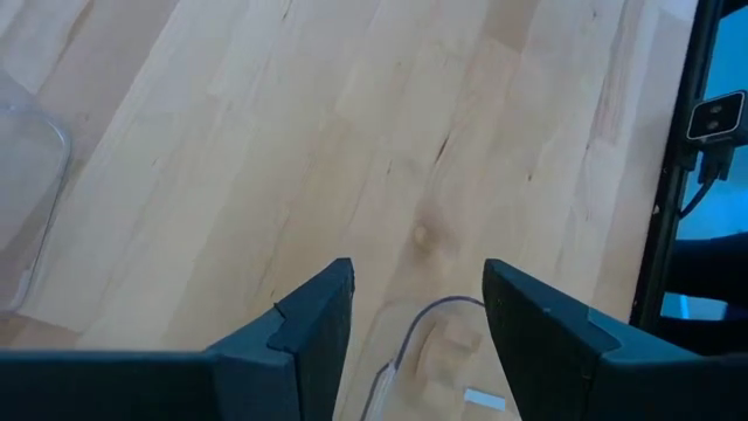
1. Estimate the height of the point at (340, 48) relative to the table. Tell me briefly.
Measured up from the table, the point at (340, 48) is at 0.0 inches.
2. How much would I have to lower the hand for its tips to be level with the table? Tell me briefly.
The tool tip's height over the table is 7.4 inches.
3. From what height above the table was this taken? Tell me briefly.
The camera is 11.5 inches above the table.
